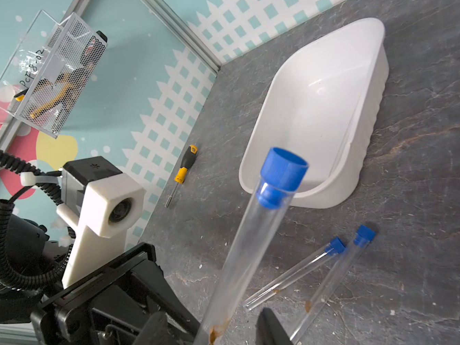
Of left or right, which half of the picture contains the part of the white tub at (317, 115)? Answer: right
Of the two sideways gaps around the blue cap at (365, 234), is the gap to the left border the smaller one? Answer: no
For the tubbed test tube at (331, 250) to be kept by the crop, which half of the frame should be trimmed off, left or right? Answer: left
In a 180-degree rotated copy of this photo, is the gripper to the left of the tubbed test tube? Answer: no
